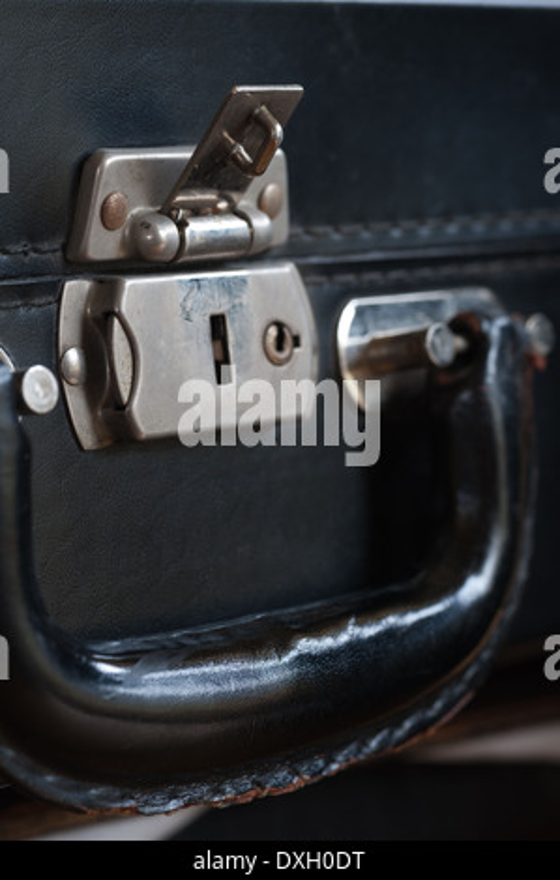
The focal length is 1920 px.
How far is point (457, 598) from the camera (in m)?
0.394
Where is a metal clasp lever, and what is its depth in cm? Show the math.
Location: (193, 190)
Opposite edges: (68, 249), (302, 94)
Apparent size = √((302 − 68)² + (249 − 94)²) = 281 px
Actual size ≈ 5.3 cm
Depth = focal length × actual size / apparent size = 1920 × 5.3 / 281 = 36.2 cm
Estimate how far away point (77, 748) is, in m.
0.342
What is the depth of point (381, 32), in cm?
39.7
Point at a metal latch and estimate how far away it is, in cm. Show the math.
Location: (180, 351)
Opposite edges: (60, 373), (313, 326)
Apparent size = √((313 − 60)² + (373 − 326)²) = 257 px
Actual size ≈ 4.8 cm
Depth = focal length × actual size / apparent size = 1920 × 4.8 / 257 = 35.9 cm
